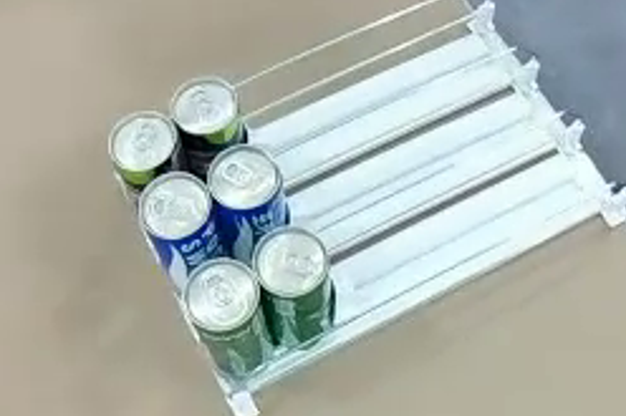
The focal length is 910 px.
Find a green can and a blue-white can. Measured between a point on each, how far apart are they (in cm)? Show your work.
Green can: at (291, 258), depth ≈ 60.9 cm
Blue-white can: at (246, 182), depth ≈ 62.5 cm
Gap in the image plane ≈ 6.4 cm
Depth gap = 62.5 - 60.9 = 1.6 cm
Total distance = sqrt(gap in the image plane^2 + depth gap^2) = sqrt(6.4^2 + 1.6^2) = 6.6 cm
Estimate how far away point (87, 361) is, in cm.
71.5
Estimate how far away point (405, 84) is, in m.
0.823
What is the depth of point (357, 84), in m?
0.820
